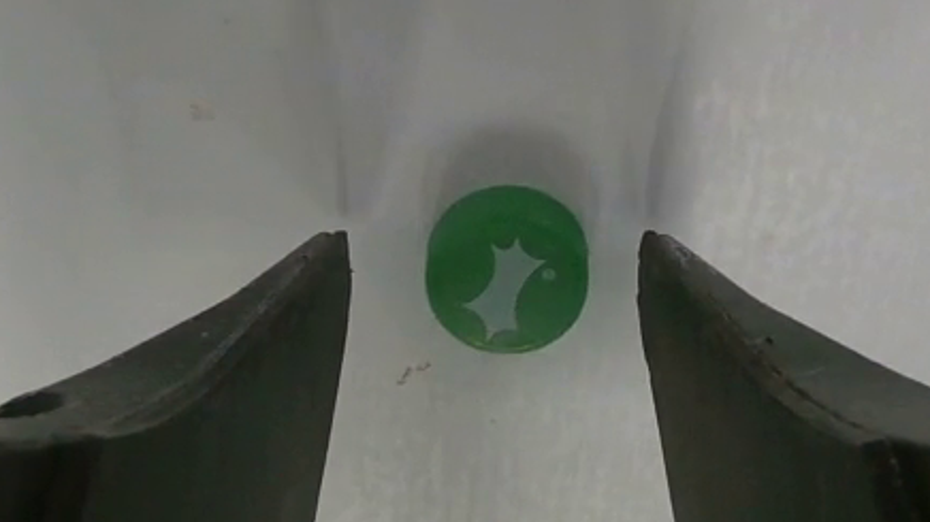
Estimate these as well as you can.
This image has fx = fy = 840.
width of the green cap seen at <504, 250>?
28 mm or so.
